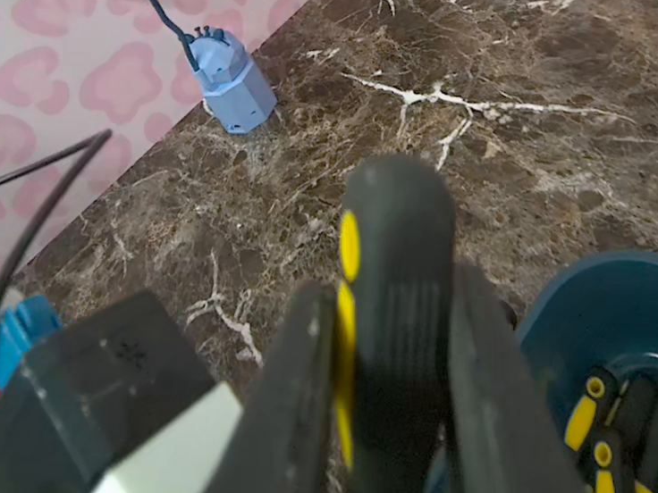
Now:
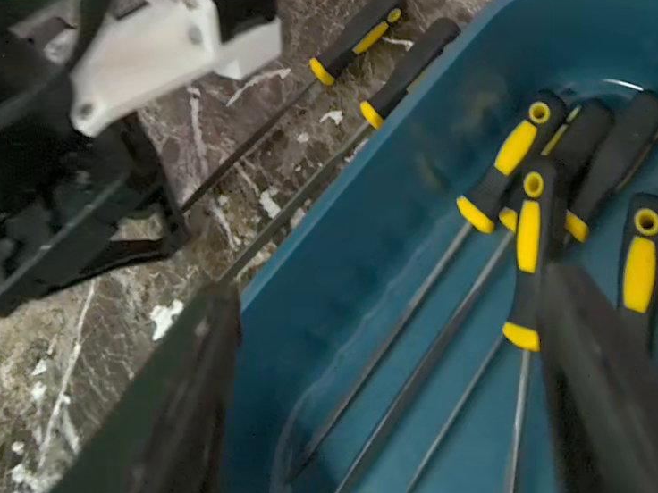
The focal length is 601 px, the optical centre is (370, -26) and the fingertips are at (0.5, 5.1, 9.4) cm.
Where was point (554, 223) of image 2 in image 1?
[626, 492]
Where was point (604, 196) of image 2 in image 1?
out of view
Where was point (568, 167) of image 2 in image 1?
[628, 436]
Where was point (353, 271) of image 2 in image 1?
out of view
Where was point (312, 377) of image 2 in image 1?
out of view
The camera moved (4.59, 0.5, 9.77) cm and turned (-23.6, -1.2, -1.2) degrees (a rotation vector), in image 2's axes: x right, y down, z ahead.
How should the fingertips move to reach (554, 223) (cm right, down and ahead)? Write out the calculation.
In image 1: (626, 492)
Lens distortion: small, but non-square pixels can throw off triangulation
Depth by eye ≈ 22.0 cm
Right of the camera ≈ 6.7 cm
Down from the camera ≈ 8.5 cm
Offset = (right, down, depth) - fingertips = (6.7, 8.5, 22.0) - (0.5, 5.1, 9.4) = (6.2, 3.4, 12.6) cm
Between the fingers? no
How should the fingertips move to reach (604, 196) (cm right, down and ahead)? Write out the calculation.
In image 1: out of view, so can't triangulate
Depth by eye ≈ 23.0 cm
Right of the camera ≈ 9.0 cm
Down from the camera ≈ 7.9 cm
Offset = (right, down, depth) - fingertips = (9.0, 7.9, 23.0) - (0.5, 5.1, 9.4) = (8.5, 2.8, 13.6) cm
Between the fingers? no
